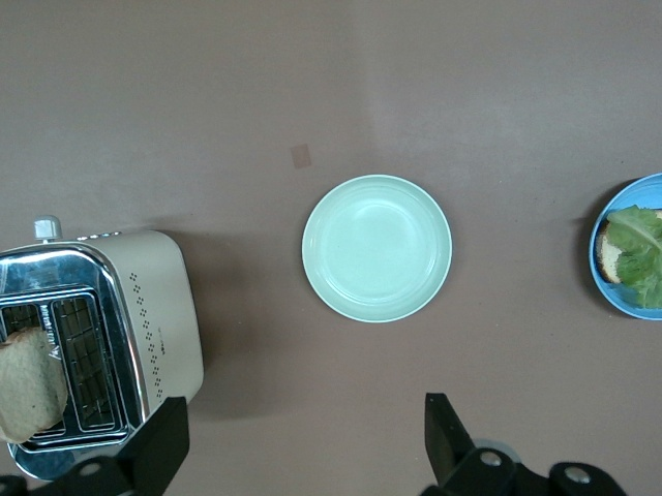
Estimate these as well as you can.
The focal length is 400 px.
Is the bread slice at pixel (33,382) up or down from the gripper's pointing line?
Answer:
down
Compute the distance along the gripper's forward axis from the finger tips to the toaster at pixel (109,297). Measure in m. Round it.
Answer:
0.22 m
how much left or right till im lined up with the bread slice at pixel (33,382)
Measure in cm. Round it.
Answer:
left by 29 cm
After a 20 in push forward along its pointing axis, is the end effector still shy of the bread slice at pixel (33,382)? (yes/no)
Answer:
no
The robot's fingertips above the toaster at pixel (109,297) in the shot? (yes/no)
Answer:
no
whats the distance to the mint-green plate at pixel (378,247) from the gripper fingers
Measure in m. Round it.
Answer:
0.40 m
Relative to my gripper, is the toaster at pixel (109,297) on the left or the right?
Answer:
left
